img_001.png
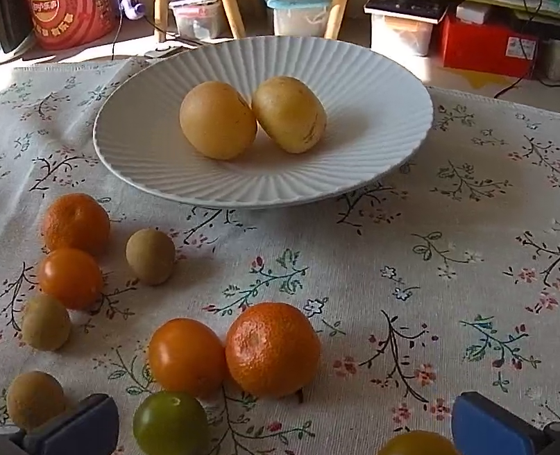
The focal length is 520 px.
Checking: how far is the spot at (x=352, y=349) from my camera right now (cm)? Depth: 21.8 cm.
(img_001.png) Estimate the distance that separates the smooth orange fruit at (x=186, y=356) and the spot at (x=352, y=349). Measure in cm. Close to 7.1 cm.
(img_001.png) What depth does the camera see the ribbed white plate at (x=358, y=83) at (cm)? The ribbed white plate at (x=358, y=83) sits about 35.0 cm away.
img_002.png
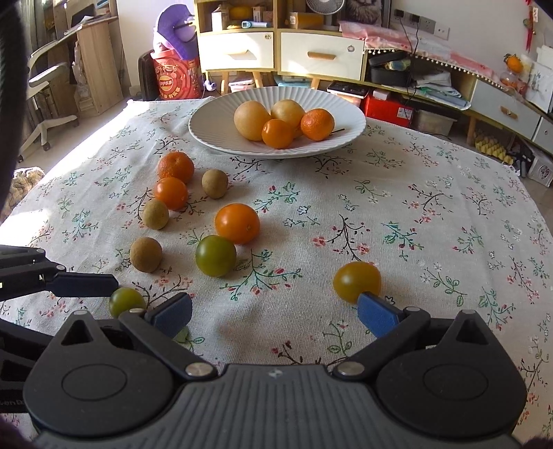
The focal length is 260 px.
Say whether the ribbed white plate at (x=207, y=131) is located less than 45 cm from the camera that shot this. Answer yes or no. Yes.
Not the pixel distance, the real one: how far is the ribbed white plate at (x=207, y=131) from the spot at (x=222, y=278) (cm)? Looks like 17.4 cm.
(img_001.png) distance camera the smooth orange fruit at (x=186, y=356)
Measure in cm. I'd estimate 19.7 cm.
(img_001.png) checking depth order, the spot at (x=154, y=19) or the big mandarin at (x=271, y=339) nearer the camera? That would be the big mandarin at (x=271, y=339).
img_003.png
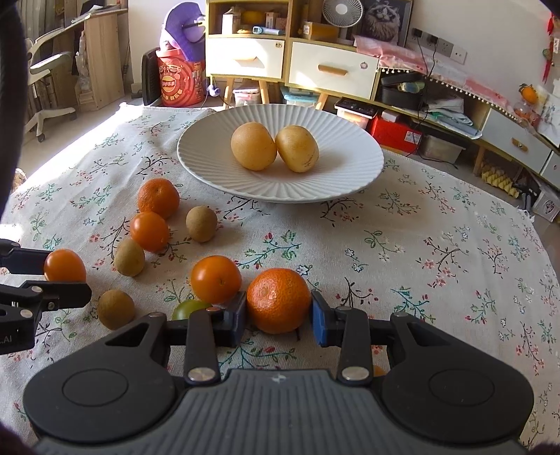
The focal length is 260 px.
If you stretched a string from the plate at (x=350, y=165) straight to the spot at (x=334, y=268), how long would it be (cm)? Looks like 11.8 cm.
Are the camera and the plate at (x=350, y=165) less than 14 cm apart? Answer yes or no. No.
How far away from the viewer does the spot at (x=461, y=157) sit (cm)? Somewhere near 107.2 cm.
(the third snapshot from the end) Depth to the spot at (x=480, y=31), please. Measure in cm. The spot at (x=480, y=31) sits about 106.0 cm away.
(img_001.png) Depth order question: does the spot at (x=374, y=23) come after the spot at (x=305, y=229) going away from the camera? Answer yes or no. Yes.
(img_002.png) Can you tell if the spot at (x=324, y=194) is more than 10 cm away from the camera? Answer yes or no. Yes.
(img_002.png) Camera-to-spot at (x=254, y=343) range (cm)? That's 14.3 cm.
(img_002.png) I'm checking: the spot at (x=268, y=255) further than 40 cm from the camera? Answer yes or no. No.
